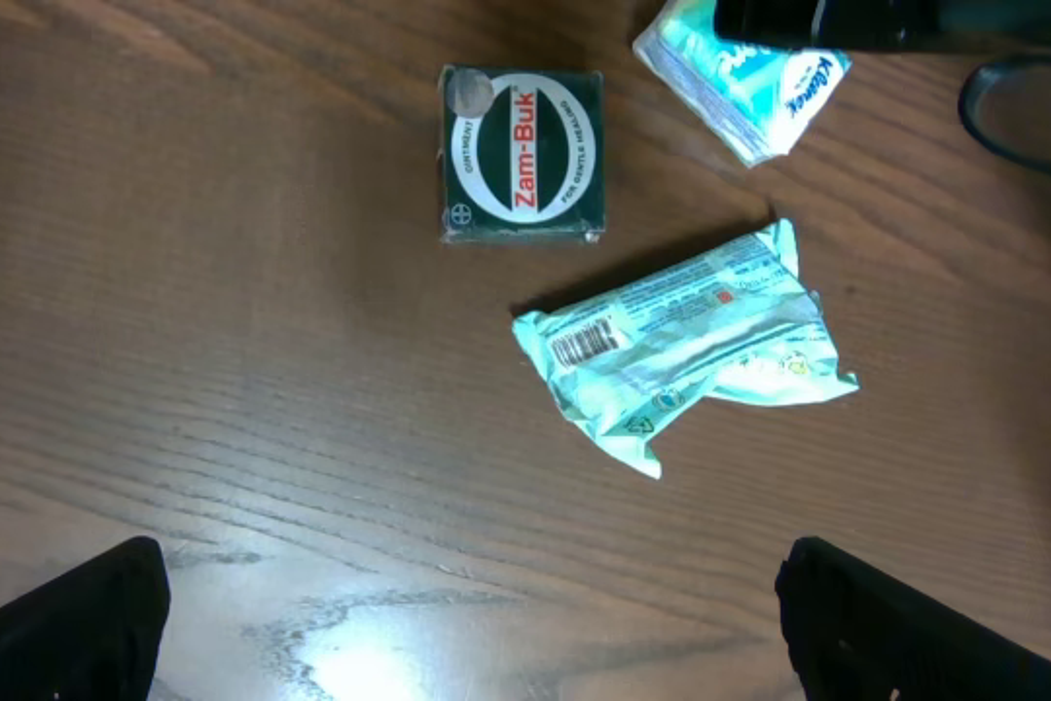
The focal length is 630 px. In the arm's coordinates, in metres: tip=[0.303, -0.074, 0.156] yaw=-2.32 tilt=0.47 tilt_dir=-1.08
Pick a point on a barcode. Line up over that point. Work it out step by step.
Barcode: at (588, 341)
Spot straight below the gripper: (401, 430)
Gap right in the picture: about 0.070 m
Gap up in the picture: about 0.036 m
Picture right, in the arm's axes = (cos(yaw), sin(yaw)) = (cos(-2.32), sin(-2.32)) = (-0.681, -0.732)
Picture up, in the arm's axes = (-sin(yaw), cos(yaw)) = (0.732, -0.681)
Move = gap right * picture right + gap up * picture up = 0.070 * (-0.681, -0.732) + 0.036 * (0.732, -0.681) = (-0.021, -0.076) m
New position = tip + move = (0.303, -0.074) + (-0.021, -0.076) = (0.282, -0.150) m
Length of the move = sqrt((-0.021)^2 + (-0.076)^2) = 0.079 m
Lined up already (within 0.02 m)? 0.079 >= 0.02, so no
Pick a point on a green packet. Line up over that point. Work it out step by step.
Green packet: at (705, 332)
Spot straight below the gripper: (401, 430)
Gap right in the picture: about 0.113 m
Gap up in the picture: about 0.041 m
Picture right, in the arm's axes = (cos(yaw), sin(yaw)) = (cos(-2.32), sin(-2.32)) = (-0.681, -0.732)
Picture up, in the arm's axes = (-sin(yaw), cos(yaw)) = (0.732, -0.681)
Move = gap right * picture right + gap up * picture up = 0.113 * (-0.681, -0.732) + 0.041 * (0.732, -0.681) = (-0.047, -0.111) m
New position = tip + move = (0.303, -0.074) + (-0.047, -0.111) = (0.256, -0.185) m
Length of the move = sqrt((-0.047)^2 + (-0.111)^2) = 0.121 m
Lined up already (within 0.02 m)? 0.121 >= 0.02, so no
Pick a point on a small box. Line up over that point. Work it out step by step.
Small box: at (524, 115)
Spot straight below the gripper: (401, 430)
Gap right in the picture: about 0.043 m
Gap up in the picture: about 0.121 m
Picture right, in the arm's axes = (cos(yaw), sin(yaw)) = (cos(-2.32), sin(-2.32)) = (-0.681, -0.732)
Picture up, in the arm's axes = (-sin(yaw), cos(yaw)) = (0.732, -0.681)
Move = gap right * picture right + gap up * picture up = 0.043 * (-0.681, -0.732) + 0.121 * (0.732, -0.681) = (0.059, -0.114) m
New position = tip + move = (0.303, -0.074) + (0.059, -0.114) = (0.362, -0.188) m
Length of the move = sqrt(0.059^2 + (-0.114)^2) = 0.128 m
Lined up already (within 0.02 m)? 0.128 >= 0.02, so no
